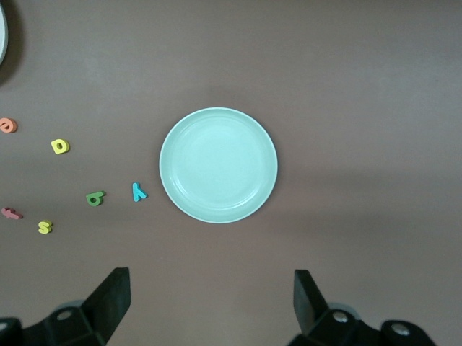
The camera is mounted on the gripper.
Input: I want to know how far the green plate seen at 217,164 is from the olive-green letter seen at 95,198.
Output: About 23.8 centimetres.
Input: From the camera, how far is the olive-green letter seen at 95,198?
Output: The depth is 51.6 centimetres.
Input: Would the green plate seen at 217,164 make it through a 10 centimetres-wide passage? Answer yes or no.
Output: No
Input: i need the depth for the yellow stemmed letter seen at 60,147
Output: About 49.8 centimetres.
